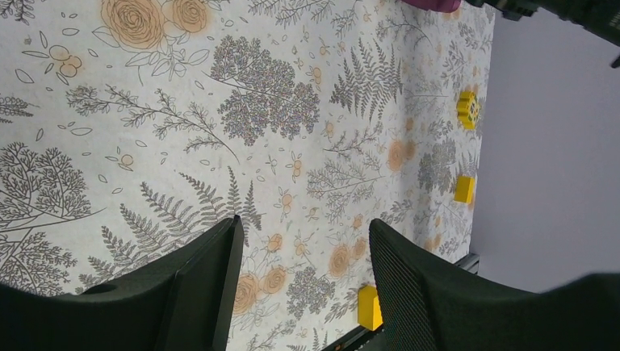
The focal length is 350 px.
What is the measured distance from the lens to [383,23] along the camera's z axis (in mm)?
431

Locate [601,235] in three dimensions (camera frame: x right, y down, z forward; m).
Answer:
(0.591, 0.121, 0.699)

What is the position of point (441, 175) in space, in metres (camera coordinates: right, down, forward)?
(0.237, 0.000, 0.623)

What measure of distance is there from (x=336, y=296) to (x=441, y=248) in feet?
1.066

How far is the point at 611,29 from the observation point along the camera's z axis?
0.305 meters

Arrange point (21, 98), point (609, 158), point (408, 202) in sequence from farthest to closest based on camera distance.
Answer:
point (609, 158), point (408, 202), point (21, 98)

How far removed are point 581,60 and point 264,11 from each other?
704mm

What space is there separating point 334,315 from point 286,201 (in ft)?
0.596

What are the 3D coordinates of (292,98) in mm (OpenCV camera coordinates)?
(-17, -74, 336)

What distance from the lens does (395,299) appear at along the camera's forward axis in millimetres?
101

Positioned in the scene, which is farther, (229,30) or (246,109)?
(246,109)

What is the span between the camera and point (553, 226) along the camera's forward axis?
75.0 cm

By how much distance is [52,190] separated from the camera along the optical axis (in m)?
0.203

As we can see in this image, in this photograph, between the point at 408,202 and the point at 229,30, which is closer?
the point at 229,30

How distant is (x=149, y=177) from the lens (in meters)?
0.244

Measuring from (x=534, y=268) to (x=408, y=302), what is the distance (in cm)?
86.5

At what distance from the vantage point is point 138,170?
23.8 centimetres

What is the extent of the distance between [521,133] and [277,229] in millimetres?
675

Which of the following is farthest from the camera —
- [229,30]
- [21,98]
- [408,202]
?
[408,202]

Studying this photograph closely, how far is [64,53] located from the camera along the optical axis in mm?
199

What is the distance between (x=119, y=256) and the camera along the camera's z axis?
236 mm

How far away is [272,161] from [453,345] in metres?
0.275

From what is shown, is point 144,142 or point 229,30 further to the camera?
point 229,30
